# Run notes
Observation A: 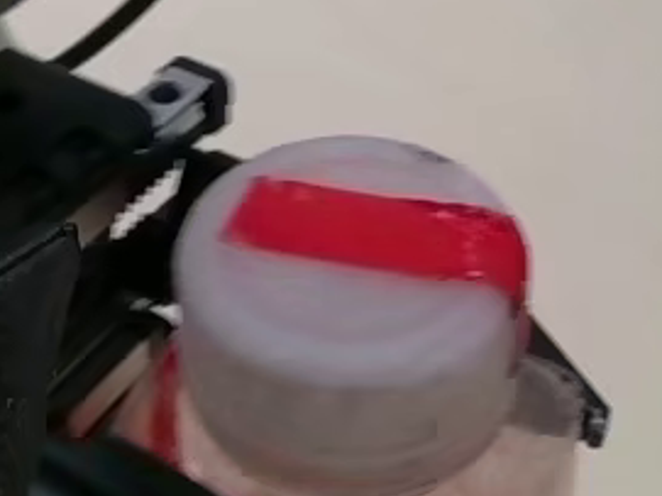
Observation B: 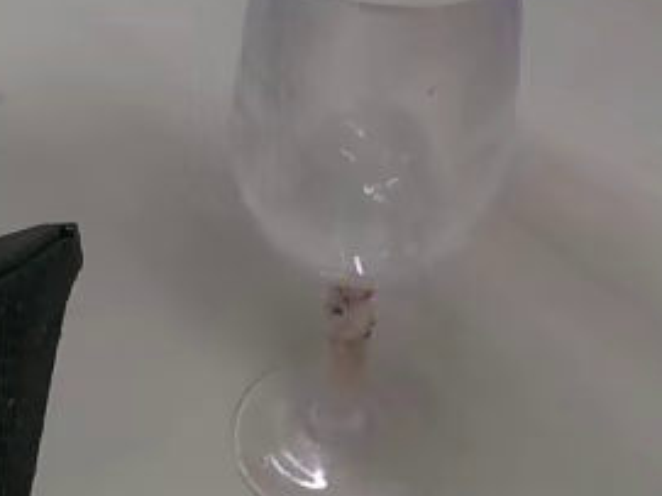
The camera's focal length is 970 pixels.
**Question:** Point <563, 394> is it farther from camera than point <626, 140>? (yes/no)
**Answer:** No

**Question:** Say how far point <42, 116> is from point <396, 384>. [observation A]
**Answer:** 8.1 centimeters or so.

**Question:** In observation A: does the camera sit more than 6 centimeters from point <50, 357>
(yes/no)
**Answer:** Yes

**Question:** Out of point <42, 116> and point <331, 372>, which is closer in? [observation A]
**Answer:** Looks like point <331, 372>.

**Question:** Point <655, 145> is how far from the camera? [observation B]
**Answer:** It's 45.3 centimeters away.

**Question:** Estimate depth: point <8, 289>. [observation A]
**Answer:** It's about 8.3 centimeters away.

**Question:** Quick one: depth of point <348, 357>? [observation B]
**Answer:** Roughly 31.6 centimeters.

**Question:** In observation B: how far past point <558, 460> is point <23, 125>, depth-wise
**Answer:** Just about 10.8 centimeters.

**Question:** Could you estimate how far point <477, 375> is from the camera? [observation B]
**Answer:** 34.0 centimeters from the camera.

